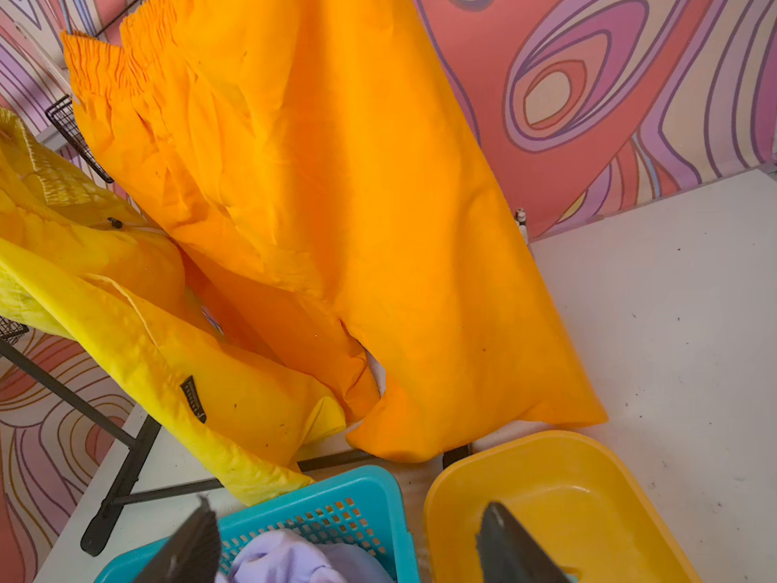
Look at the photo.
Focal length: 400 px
tool tip to the teal basket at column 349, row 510 along axis = 0.187 m
the yellow tray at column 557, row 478 left/right from fingers = 0.187 m right
axial distance tip to the yellow tray = 0.196 m
